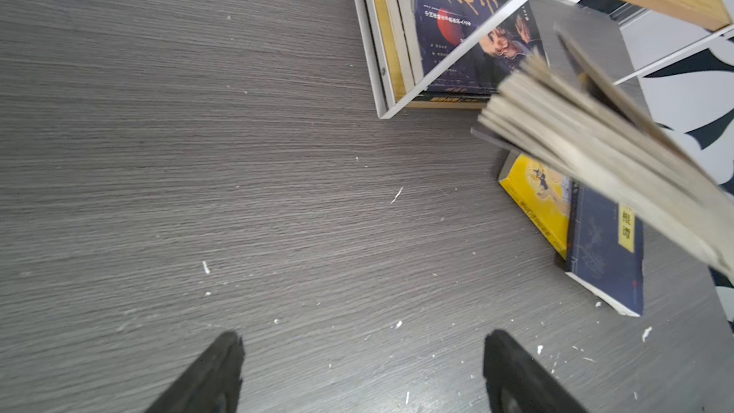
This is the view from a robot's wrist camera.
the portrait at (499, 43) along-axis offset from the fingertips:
33.0 cm
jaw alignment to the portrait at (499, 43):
Right 16.6 cm, up 4.6 cm
